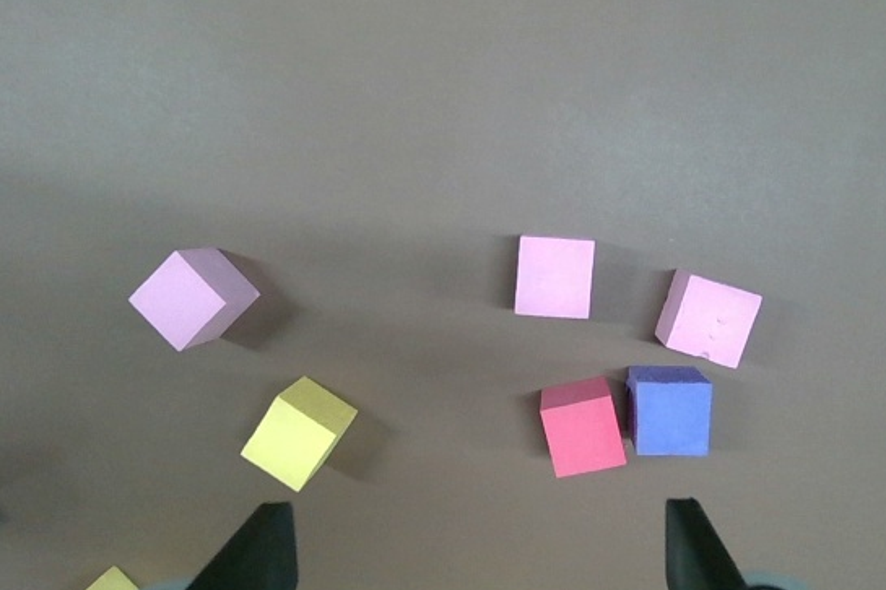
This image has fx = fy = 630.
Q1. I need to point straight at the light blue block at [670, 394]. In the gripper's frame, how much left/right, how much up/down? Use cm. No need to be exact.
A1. Right: 13 centimeters, down: 7 centimeters.

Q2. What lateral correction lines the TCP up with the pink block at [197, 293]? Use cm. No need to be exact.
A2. Left: 25 centimeters.

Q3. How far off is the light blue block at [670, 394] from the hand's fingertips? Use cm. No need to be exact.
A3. About 37 centimeters.

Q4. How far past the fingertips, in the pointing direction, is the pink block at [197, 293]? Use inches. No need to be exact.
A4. About 14 inches.

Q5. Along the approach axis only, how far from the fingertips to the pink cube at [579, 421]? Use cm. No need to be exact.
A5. About 34 centimeters.

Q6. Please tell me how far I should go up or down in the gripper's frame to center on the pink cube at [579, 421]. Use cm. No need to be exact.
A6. Down: 10 centimeters.

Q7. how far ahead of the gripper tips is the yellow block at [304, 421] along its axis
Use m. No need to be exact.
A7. About 0.35 meters.

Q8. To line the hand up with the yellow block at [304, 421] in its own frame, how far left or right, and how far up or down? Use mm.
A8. Left: 167 millimeters, down: 99 millimeters.

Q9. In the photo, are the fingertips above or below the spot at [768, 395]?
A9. Below.

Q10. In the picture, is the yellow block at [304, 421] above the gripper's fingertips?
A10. Yes.

